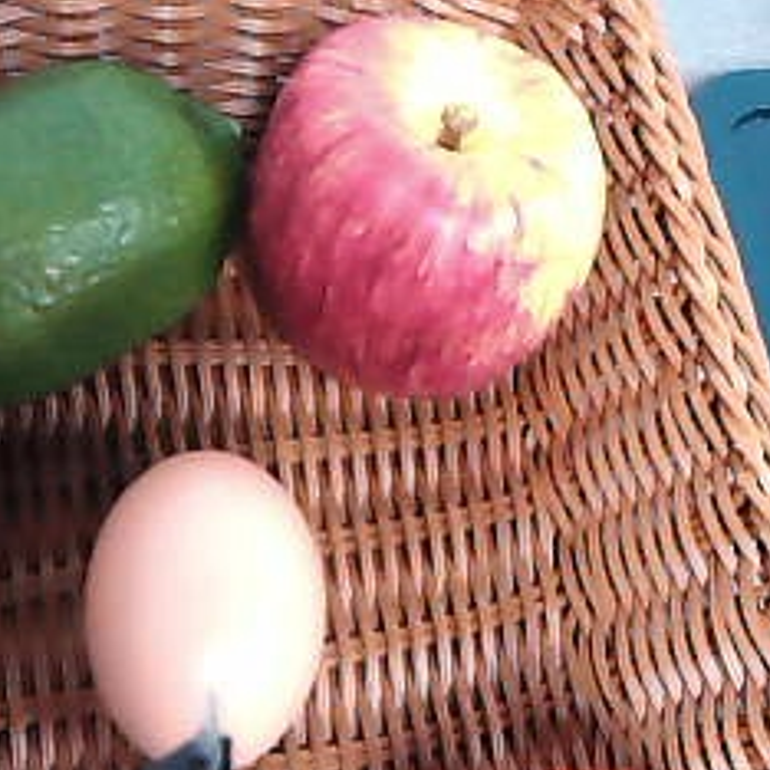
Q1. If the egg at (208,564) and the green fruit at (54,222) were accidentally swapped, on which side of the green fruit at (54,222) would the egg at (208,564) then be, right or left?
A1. left

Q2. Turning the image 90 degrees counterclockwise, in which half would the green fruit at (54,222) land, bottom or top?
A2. bottom

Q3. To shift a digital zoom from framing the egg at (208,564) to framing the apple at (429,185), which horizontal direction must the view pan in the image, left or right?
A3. right

